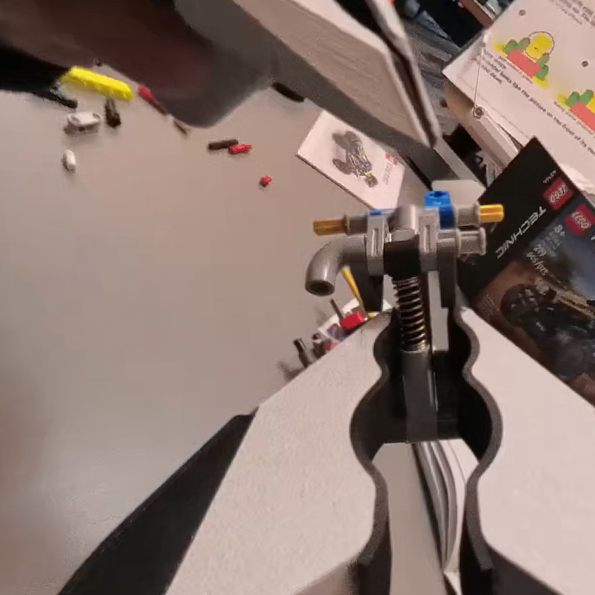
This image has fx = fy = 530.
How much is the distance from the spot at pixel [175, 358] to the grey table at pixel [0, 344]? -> Straight line: 6.8 cm.
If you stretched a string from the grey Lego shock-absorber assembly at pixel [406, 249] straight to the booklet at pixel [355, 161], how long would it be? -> Best guess: 44.8 cm.
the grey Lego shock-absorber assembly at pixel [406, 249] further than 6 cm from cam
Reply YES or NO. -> YES.
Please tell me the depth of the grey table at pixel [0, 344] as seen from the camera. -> Its depth is about 24.7 cm.
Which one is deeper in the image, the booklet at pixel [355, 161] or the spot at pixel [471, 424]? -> The farther one is the booklet at pixel [355, 161].
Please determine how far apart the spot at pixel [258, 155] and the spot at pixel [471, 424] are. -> Around 39.1 cm, point to point.
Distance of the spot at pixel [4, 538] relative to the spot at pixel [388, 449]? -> I get 18.5 cm.
